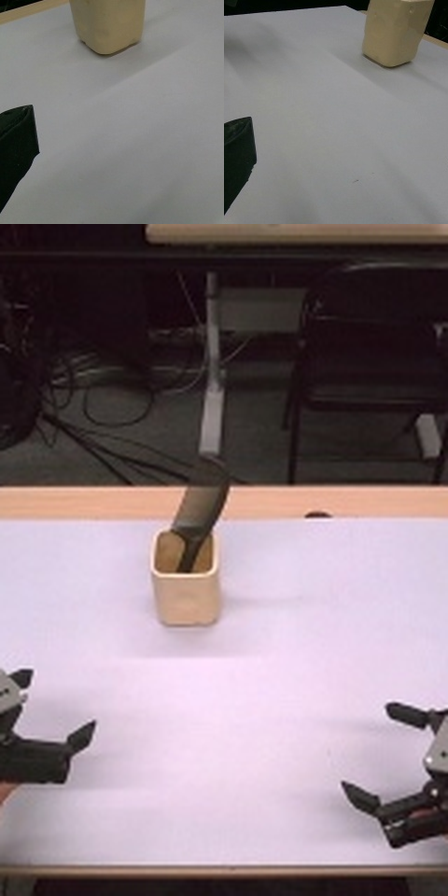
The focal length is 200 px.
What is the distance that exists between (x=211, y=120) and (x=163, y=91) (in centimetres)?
6.3

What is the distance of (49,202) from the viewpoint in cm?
16.7

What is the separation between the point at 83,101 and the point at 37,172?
0.090 meters

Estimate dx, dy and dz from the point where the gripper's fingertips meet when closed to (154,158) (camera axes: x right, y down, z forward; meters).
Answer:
(0.024, 0.041, 0.075)

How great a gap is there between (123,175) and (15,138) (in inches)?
4.69

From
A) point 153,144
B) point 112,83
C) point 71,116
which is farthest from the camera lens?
point 112,83

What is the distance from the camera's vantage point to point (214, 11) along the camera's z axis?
0.359 meters

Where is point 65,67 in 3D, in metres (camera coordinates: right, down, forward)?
(-0.062, -0.060, 0.275)

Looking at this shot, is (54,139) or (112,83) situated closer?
(54,139)

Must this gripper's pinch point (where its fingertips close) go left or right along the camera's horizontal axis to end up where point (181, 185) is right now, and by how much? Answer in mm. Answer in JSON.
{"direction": "right", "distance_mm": 44}

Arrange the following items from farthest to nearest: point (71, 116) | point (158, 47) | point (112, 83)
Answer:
1. point (158, 47)
2. point (112, 83)
3. point (71, 116)

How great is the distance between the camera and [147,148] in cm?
19.3

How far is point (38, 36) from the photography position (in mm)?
329

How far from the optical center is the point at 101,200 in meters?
0.165

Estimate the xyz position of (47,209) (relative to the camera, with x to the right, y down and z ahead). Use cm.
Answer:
(-5.2, 7.8, 16.4)

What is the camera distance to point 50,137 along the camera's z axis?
8.13 inches

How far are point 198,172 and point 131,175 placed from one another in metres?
0.060

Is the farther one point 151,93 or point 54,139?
point 151,93

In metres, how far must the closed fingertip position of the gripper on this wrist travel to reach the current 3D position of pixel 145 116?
0.108

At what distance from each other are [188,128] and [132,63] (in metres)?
0.121

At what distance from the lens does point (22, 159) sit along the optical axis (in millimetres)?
83

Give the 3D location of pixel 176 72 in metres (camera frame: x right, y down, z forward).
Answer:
(0.085, -0.052, 0.260)

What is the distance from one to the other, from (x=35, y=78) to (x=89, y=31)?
0.304ft

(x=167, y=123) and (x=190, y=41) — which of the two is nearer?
(x=167, y=123)

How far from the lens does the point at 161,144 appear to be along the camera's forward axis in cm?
19.5

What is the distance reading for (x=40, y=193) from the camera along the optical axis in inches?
6.75

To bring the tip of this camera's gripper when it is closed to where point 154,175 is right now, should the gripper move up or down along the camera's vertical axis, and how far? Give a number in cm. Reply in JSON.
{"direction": "down", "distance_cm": 5.4}
